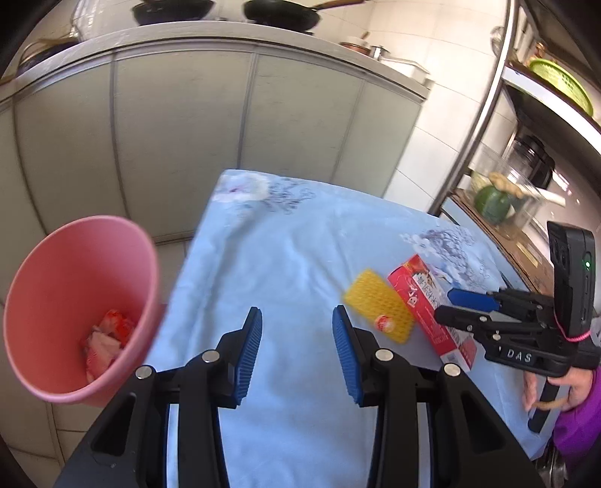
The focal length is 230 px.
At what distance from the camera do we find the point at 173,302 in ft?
0.565

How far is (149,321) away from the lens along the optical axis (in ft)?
0.491

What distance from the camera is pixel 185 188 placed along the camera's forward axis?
0.664 meters

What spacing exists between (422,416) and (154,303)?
0.254m

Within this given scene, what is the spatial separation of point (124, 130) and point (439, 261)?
786mm

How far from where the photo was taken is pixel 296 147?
2.418 ft

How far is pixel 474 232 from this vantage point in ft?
1.314

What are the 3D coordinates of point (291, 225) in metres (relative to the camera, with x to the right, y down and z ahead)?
(-0.009, -0.037, 0.285)

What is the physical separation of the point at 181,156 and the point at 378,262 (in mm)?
619

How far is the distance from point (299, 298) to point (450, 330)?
150mm

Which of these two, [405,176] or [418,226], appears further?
[405,176]

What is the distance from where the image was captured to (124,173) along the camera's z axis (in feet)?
1.686

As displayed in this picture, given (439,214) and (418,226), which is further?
(439,214)

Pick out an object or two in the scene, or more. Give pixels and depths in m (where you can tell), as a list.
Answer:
- pink bin (45, 285)
- green squash (492, 203): 0.377 m

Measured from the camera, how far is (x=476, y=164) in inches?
15.93

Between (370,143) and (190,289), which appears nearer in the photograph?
(190,289)

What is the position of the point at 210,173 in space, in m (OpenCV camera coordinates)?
(-0.283, -0.260, 0.670)

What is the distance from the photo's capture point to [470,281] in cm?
30.1
